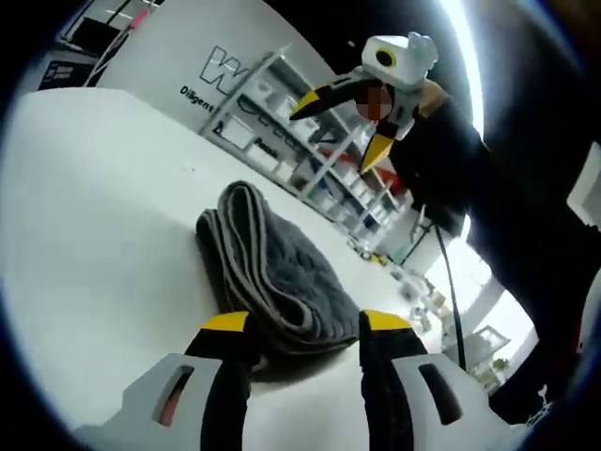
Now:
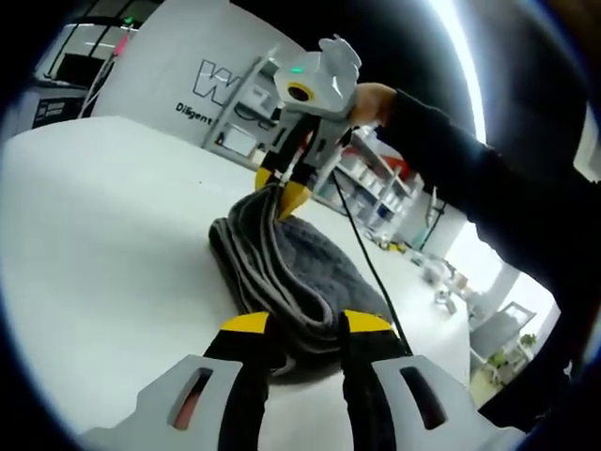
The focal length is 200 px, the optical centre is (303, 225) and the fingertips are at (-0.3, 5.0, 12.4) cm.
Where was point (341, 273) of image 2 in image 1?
[322, 280]
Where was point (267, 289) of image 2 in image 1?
[249, 289]
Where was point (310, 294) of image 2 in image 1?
[290, 298]
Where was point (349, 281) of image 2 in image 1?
[330, 289]
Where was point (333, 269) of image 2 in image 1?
[316, 275]
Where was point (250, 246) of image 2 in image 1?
[238, 240]
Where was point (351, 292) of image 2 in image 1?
[331, 300]
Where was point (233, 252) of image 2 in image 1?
[221, 245]
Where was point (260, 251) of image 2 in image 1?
[247, 246]
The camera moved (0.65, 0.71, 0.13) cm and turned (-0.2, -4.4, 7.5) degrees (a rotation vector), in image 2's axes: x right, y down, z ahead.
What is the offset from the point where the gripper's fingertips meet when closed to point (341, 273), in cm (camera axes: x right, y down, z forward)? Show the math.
Same point in image 1: (322, 280)
Lens distortion: small
Without the rotation = (322, 280) rotated by (0.2, 4.4, -7.5) degrees = (345, 276)
Disparity in x = 345 − 341 = 4 px, too small to triangulate
Depth ≈ 20.6 cm
Right of the camera ≈ 4.0 cm
Down from the camera ≈ 5.1 cm
From the fingertips = (right, down, depth) − fingertips = (4.0, 5.1, 20.6) − (-0.3, 5.0, 12.4) = (4.3, 0.1, 8.2) cm
Between the fingers? no
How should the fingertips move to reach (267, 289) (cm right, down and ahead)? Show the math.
Same point in image 1: (249, 289)
Lens distortion: small
Without the rotation = (249, 289) rotated by (0.2, 4.4, -7.5) degrees = (274, 293)
Disparity in x = 274 − 267 = 7 px, too small to triangulate
Depth ≈ 13.7 cm
Right of the camera ≈ -2.6 cm
Down from the camera ≈ 4.6 cm
From the fingertips = (right, down, depth) − fingertips = (-2.6, 4.6, 13.7) − (-0.3, 5.0, 12.4) = (-2.3, -0.4, 1.3) cm
Between the fingers? maybe
